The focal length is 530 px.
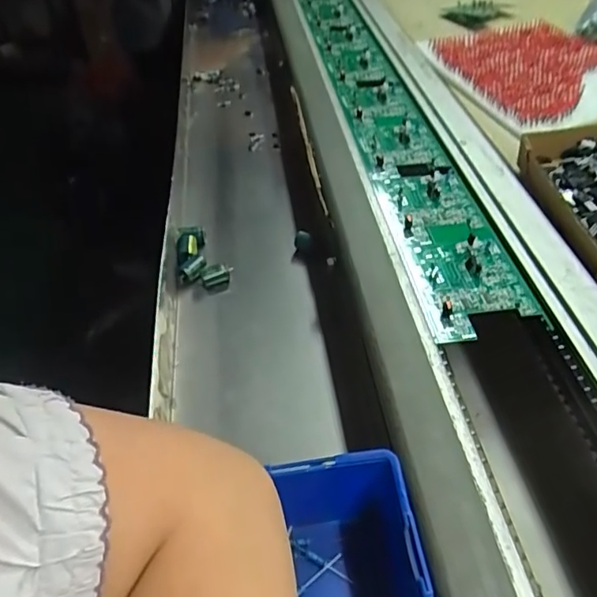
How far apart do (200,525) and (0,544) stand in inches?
2.64

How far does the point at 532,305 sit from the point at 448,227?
11.3 cm

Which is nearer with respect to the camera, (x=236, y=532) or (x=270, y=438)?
(x=236, y=532)

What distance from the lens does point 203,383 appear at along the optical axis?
451mm

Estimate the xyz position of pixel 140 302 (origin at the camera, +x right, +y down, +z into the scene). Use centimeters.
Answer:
(-47.5, 1.2, 163.5)

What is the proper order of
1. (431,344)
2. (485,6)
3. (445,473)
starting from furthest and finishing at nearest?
1. (485,6)
2. (431,344)
3. (445,473)

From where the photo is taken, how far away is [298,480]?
32.3 centimetres

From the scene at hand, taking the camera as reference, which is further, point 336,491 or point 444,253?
point 444,253

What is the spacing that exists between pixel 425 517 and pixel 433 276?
0.680 ft

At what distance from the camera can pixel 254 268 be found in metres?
0.57

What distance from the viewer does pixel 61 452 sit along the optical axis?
190 millimetres

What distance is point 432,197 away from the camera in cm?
52.7

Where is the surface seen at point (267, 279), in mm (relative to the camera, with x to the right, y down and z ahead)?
(-31, -19, 544)

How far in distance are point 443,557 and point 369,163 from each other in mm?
406

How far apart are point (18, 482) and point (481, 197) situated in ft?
1.54

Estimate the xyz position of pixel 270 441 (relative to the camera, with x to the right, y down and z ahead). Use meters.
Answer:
(-0.022, 0.111, 0.426)

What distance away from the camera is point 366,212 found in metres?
0.51

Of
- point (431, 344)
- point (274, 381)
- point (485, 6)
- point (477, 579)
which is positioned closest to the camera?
point (477, 579)

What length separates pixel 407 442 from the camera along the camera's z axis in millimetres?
331

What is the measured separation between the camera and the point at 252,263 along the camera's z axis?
57.7 centimetres

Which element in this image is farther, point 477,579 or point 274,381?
point 274,381

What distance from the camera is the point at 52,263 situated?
153.6cm

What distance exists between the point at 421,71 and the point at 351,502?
1.996ft
